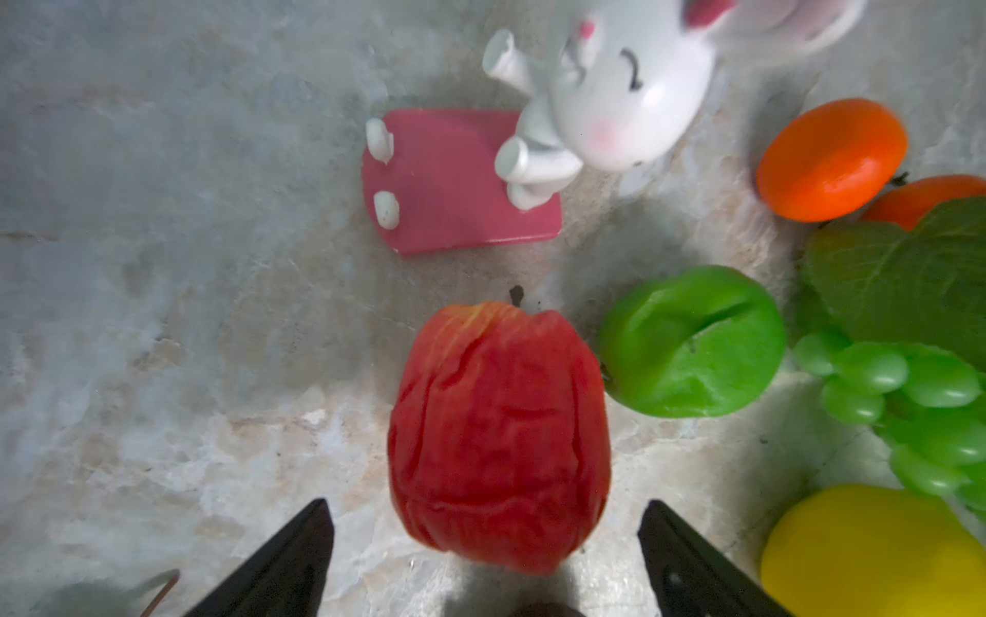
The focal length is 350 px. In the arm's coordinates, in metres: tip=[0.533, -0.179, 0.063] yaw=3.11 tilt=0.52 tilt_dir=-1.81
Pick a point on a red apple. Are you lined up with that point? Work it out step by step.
Red apple: pixel (497, 432)
Going straight down, the gripper lands at: (482, 517)
Gap right in the picture ≈ 0.003 m
Gap up in the picture ≈ 0.024 m
Picture right, in the arm's axes = (cos(yaw), sin(yaw)) = (cos(3.11), sin(3.11)) = (-1.000, 0.032)
Picture up, in the arm's axes = (-sin(yaw), cos(yaw)) = (-0.032, -1.000)
Move = gap right · picture right + gap up · picture up = 0.003 · (-1.000, 0.032) + 0.024 · (-0.032, -1.000) = (-0.004, -0.024) m
Goal = tip + move = (0.533, -0.179) + (-0.004, -0.024) = (0.529, -0.203) m
Length of the move = √((-0.004)² + (-0.024)²) = 0.024 m
Lined up (within 0.02 m)? 0.024 ≥ 0.02, so no
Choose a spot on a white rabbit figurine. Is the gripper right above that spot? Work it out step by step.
White rabbit figurine: pixel (612, 91)
Going straight down, the gripper lands at: (482, 517)
Gap right in the picture ≈ 0.024 m
Gap up in the picture ≈ 0.094 m
Picture right, in the arm's axes = (cos(yaw), sin(yaw)) = (cos(3.11), sin(3.11)) = (-1.000, 0.032)
Picture up, in the arm's axes = (-sin(yaw), cos(yaw)) = (-0.032, -1.000)
Move = gap right · picture right + gap up · picture up = 0.024 · (-1.000, 0.032) + 0.094 · (-0.032, -1.000) = (-0.027, -0.093) m
Goal = tip + move = (0.533, -0.179) + (-0.027, -0.093) = (0.506, -0.272) m
Length of the move = √((-0.027)² + (-0.093)²) = 0.097 m
Lined up (within 0.02 m)? 0.097 ≥ 0.02, so no
